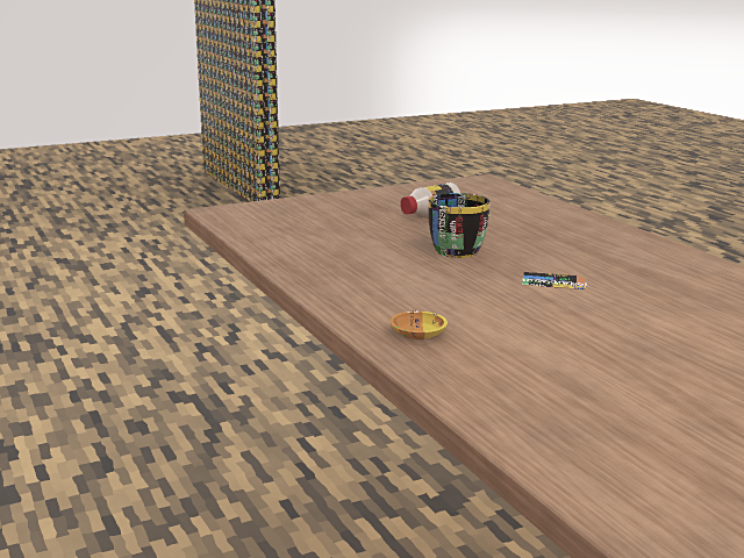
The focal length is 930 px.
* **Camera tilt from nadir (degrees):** 71°
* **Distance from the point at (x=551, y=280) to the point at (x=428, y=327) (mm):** 254 millimetres
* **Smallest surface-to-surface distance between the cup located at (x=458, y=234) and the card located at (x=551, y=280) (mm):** 93 millimetres
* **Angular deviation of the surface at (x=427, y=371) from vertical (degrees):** 90°
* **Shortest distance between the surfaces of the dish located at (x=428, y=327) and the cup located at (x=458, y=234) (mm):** 250 millimetres
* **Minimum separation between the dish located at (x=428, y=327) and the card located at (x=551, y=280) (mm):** 194 millimetres
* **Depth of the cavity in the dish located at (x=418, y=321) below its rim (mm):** 10 millimetres
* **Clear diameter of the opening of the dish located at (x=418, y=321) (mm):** 60 millimetres
